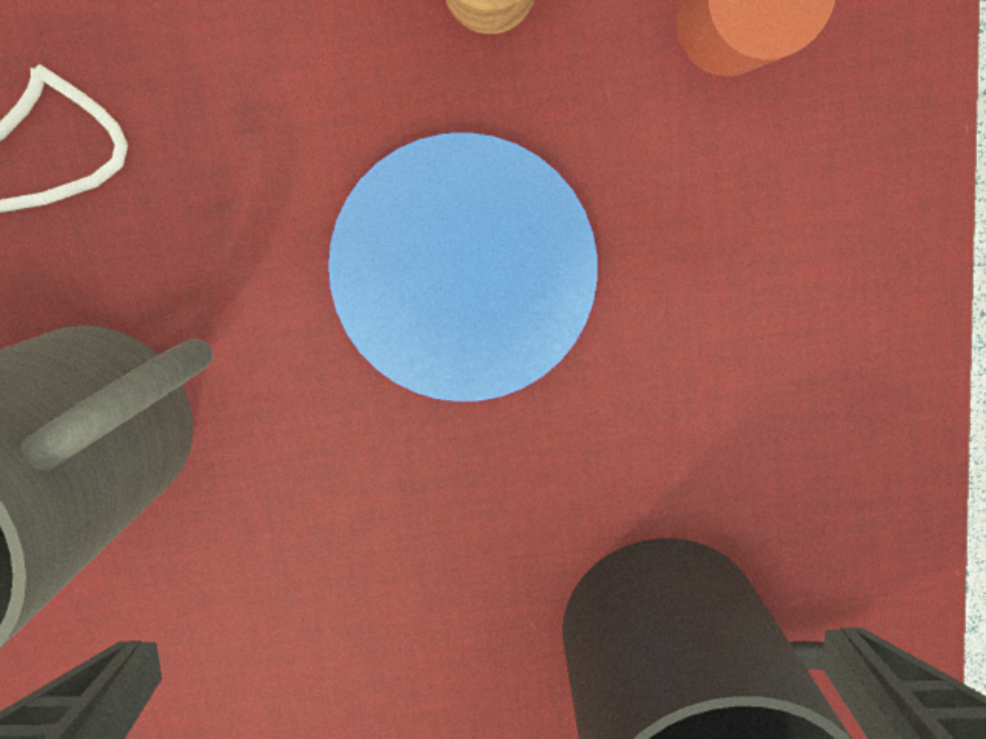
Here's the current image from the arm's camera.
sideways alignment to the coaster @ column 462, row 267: left by 0.4 in
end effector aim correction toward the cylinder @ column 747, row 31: right by 2.8 in, then up by 3.9 in
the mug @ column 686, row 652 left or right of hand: right
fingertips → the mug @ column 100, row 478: 6.1 in
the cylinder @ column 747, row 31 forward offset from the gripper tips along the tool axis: 5.5 in
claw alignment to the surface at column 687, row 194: right by 2.7 in, then up by 2.0 in
